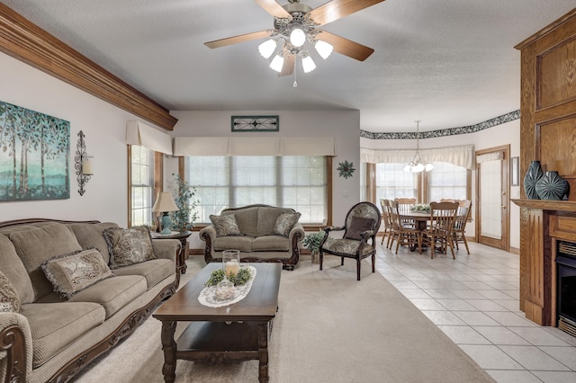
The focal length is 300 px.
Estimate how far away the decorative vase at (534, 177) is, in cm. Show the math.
Edge pixels: (536, 160), (529, 199)
Actual size ≈ 37.6 cm
Apparent size = √((536 − 529)² + (199 − 160)²) = 40 px
Depth = focal length × actual size ÷ apparent size = 300 × 37.6 ÷ 40 = 282.0 cm
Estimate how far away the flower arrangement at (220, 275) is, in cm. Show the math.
Edge pixels: (206, 281), (251, 277)
Actual size ≈ 36.3 cm
Apparent size = √((251 − 206)² + (281 − 277)²) = 45 px
Depth = focal length × actual size ÷ apparent size = 300 × 36.3 ÷ 45 = 242.0 cm
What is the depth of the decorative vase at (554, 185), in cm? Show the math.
Edge pixels: (534, 186), (569, 186)
Actual size ≈ 30.2 cm
Apparent size = 569 − 534 = 35 px
Depth = focal length × actual size ÷ apparent size = 300 × 30.2 ÷ 35 = 258.9 cm
